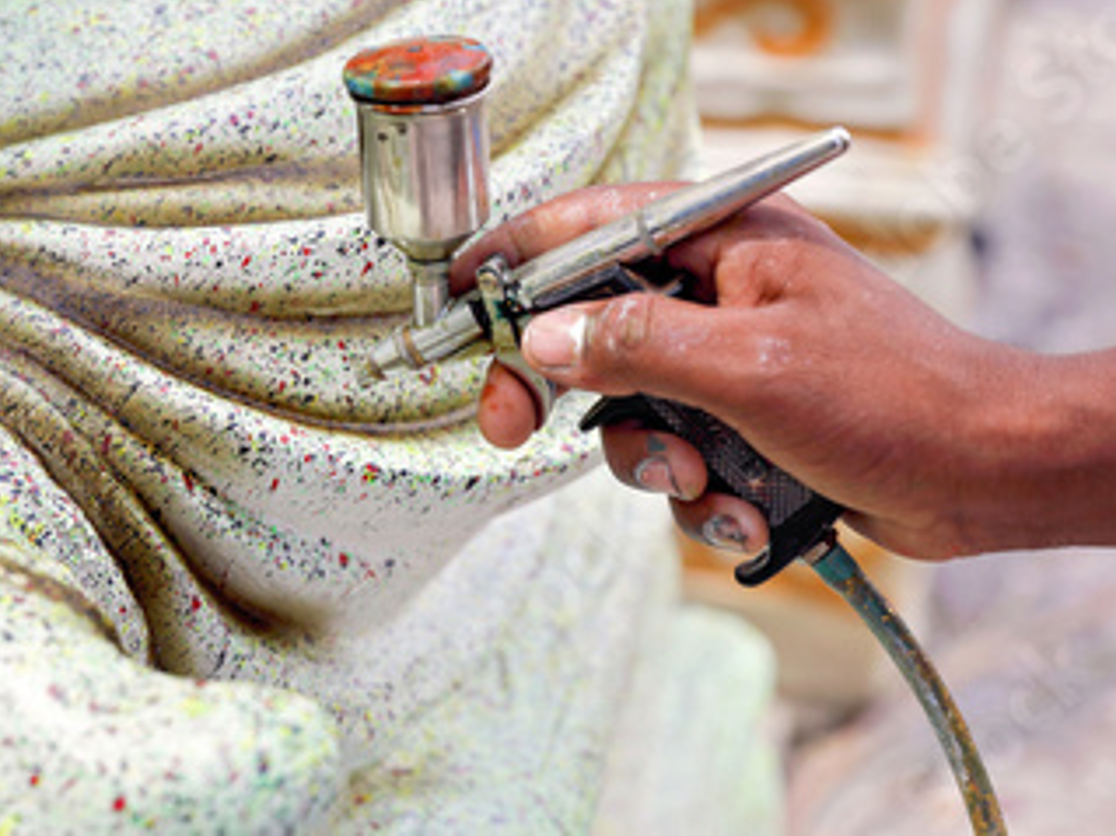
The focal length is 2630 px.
What's the distance between the spray gun at column 603, row 260 and the black rubber grip at column 732, row 477?
a. 5.1 centimetres
b. 15.5 centimetres
c. 8.9 centimetres
c
What's the distance between pixel column 162, row 64 and pixel column 365, row 459?
a. 8.5 centimetres
b. 13.0 centimetres
b
What's the distance between pixel column 425, row 1 and pixel column 582, row 313?
a. 16.0 centimetres
b. 85.9 centimetres
c. 49.0 centimetres
d. 28.0 centimetres
a
Along the viewing direction, how far away is pixel column 162, row 64?
a. 248.3 centimetres
b. 113.4 centimetres
c. 167.8 centimetres
d. 76.6 centimetres
d
Determine whether pixel column 425, row 1 or the spray gun at column 603, row 260 is closer to the camera.
a. pixel column 425, row 1
b. the spray gun at column 603, row 260
b
